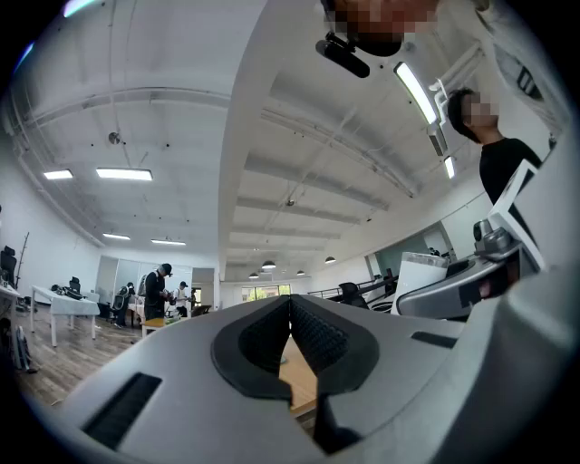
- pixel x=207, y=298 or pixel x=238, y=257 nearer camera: pixel x=207, y=298
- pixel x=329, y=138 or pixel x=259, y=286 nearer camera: pixel x=329, y=138
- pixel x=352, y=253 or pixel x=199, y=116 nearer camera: pixel x=199, y=116
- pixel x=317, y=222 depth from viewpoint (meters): 5.81
